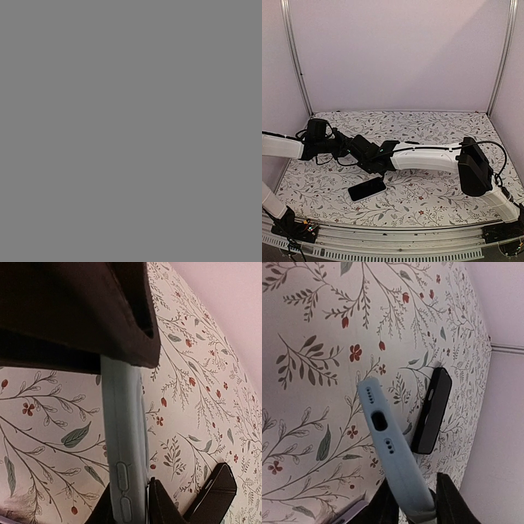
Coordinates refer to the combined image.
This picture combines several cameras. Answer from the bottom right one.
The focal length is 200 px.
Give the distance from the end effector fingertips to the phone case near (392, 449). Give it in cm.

about 3.3 centimeters

